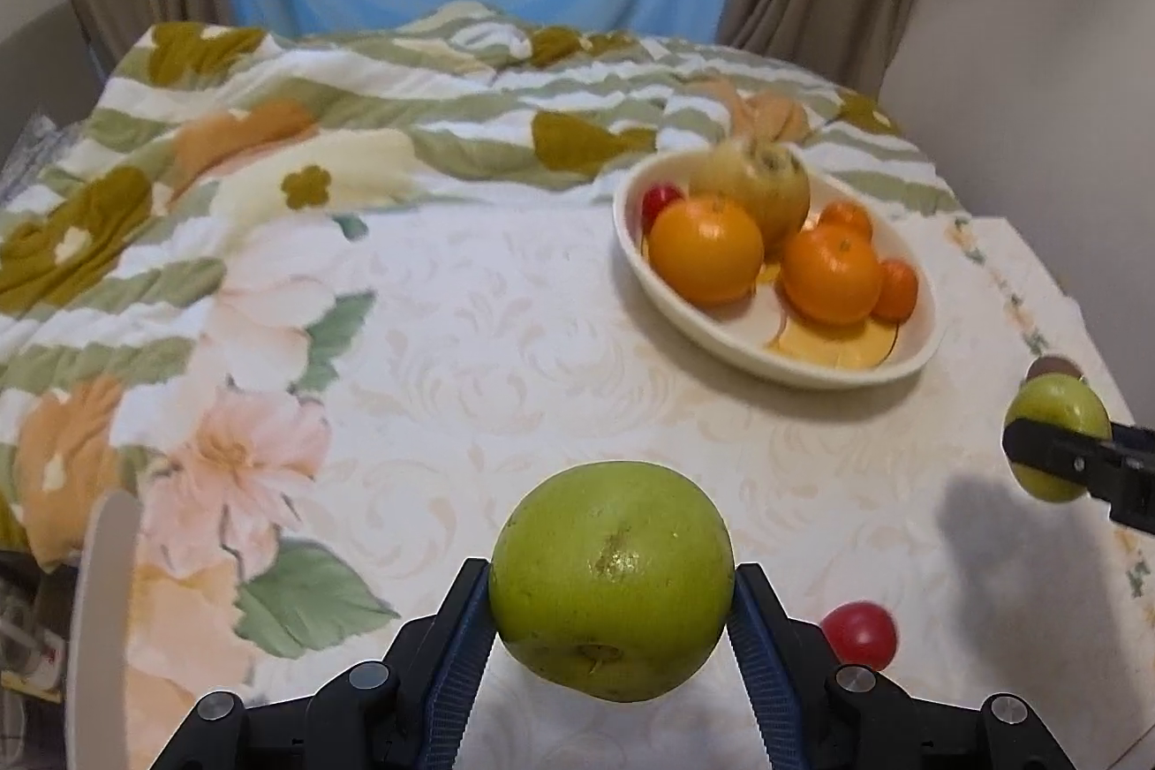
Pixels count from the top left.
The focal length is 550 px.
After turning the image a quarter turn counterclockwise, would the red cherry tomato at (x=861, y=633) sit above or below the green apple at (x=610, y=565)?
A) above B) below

A) above

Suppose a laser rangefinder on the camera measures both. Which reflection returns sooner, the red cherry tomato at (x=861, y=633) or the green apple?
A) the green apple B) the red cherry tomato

A) the green apple

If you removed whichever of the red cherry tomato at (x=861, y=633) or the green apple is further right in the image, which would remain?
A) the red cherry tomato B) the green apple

B) the green apple

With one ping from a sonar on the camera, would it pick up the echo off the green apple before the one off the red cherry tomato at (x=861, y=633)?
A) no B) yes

B) yes

